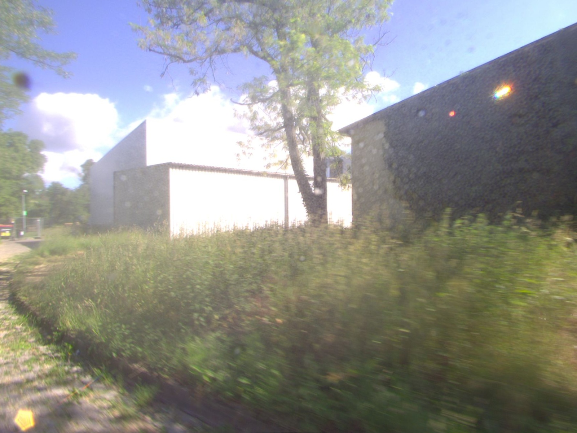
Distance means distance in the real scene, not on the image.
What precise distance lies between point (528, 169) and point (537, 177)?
28 centimetres

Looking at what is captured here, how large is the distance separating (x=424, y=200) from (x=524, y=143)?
2.92 meters

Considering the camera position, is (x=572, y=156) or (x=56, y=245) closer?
(x=572, y=156)

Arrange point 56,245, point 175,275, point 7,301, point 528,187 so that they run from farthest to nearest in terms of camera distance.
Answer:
point 56,245 > point 528,187 > point 7,301 > point 175,275

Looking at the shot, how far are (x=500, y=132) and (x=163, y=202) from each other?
16.5 metres

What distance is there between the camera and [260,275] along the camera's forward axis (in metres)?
4.32

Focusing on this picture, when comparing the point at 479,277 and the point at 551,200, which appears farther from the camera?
the point at 551,200

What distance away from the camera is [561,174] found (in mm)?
7764

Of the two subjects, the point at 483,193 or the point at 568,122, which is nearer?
the point at 568,122

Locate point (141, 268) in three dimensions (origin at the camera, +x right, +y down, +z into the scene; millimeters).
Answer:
(-2180, 745, 5256)

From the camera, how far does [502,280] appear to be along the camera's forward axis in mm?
3140

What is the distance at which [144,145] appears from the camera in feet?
156

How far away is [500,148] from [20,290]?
11.6 meters

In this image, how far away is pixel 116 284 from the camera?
17.6 ft

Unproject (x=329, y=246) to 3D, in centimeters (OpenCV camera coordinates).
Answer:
(51, 37, 444)

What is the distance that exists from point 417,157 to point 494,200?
2552 mm

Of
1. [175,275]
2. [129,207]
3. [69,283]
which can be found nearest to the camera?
[175,275]

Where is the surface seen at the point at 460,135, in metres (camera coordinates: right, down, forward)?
(4.38, -1.99, 9.03)

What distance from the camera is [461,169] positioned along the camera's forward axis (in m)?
9.42

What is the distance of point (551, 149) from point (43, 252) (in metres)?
18.4

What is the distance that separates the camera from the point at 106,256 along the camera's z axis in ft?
21.7

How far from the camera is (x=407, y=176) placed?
10.8 metres

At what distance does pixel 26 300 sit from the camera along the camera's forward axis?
683 cm
